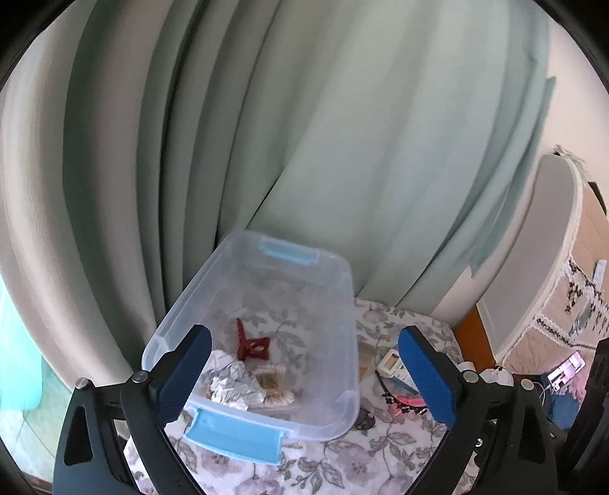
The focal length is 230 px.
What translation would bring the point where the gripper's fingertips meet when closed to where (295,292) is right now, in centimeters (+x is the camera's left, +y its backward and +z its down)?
(1.7, -41.5, 3.7)

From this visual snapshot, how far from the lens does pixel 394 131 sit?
324 millimetres

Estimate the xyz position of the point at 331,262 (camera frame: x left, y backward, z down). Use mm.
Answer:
(-48, -402, 0)

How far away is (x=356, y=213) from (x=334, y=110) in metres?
0.191

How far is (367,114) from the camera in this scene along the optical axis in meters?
0.298

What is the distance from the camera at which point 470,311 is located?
0.528m

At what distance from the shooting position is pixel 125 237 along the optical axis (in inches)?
7.89

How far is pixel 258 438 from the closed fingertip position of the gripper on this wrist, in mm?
140

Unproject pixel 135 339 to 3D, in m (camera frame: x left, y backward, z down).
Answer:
(0.270, -0.292, 0.124)

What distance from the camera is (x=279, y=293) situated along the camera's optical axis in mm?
531

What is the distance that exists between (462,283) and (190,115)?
0.692 meters

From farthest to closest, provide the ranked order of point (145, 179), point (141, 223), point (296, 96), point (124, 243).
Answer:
point (296, 96), point (141, 223), point (145, 179), point (124, 243)

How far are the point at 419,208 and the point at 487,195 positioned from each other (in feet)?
0.512

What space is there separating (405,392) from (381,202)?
1.213 ft

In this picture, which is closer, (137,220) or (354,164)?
(137,220)

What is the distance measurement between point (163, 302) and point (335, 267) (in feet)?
1.059

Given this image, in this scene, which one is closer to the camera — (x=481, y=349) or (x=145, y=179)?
(x=145, y=179)

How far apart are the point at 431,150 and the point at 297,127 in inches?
9.28

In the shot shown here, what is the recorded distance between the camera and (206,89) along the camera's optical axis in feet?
0.801

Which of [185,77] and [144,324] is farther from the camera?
[144,324]

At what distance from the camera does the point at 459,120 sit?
279mm

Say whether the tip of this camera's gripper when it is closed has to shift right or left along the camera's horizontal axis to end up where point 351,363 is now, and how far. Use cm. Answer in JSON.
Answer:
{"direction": "right", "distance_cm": 5.1}

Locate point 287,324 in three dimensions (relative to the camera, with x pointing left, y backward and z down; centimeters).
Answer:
(3.3, -46.2, 12.7)

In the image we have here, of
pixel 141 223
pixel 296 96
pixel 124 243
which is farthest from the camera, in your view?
pixel 296 96

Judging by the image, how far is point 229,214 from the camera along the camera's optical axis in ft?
1.493

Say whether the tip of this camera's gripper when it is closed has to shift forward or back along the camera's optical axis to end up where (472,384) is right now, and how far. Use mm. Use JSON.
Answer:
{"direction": "back", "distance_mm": 72}

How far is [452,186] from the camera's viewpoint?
0.348 meters
